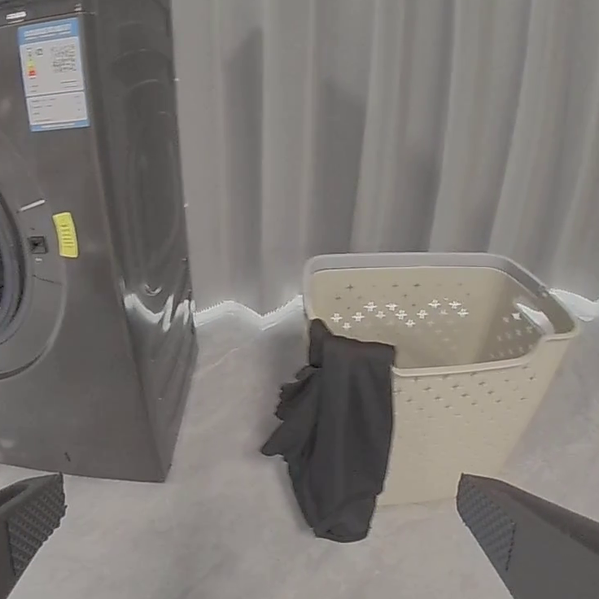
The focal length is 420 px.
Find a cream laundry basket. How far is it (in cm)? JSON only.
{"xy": [479, 334], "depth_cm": 72.9}
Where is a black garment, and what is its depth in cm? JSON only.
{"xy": [333, 439], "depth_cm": 47.4}
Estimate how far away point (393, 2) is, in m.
0.77
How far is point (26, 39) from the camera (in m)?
0.36
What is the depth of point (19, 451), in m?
0.66
